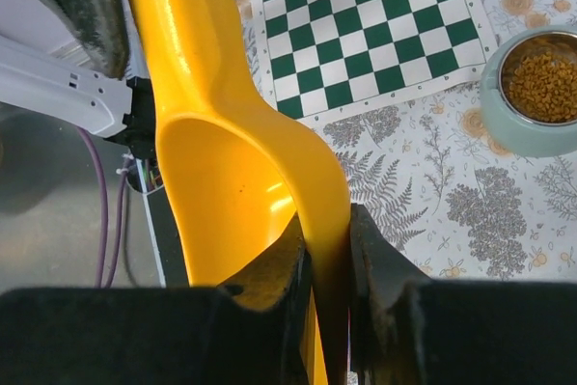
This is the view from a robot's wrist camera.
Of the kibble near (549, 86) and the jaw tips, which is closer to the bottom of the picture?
the jaw tips
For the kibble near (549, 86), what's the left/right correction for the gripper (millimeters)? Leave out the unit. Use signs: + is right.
253
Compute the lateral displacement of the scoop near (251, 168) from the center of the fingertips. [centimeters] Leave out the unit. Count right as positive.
-2.8
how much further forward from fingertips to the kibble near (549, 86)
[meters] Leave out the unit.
0.298
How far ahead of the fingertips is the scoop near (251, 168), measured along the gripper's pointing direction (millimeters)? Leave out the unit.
8
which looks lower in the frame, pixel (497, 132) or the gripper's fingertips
the gripper's fingertips
